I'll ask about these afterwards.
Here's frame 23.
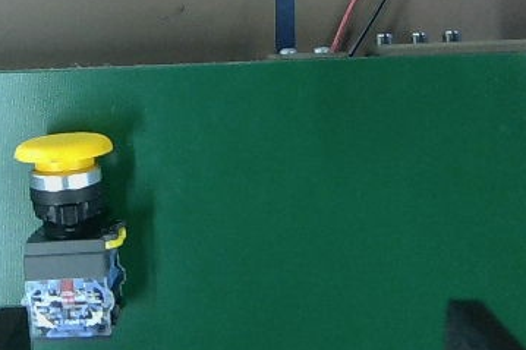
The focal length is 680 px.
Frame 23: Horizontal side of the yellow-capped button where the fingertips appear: right
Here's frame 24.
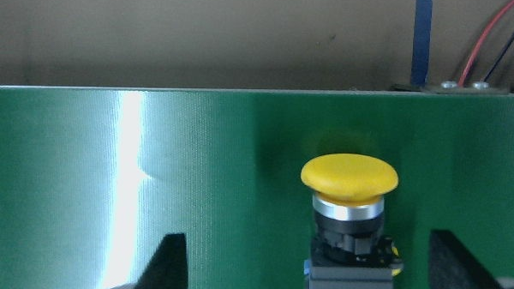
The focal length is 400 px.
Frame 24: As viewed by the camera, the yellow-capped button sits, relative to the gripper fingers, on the right.
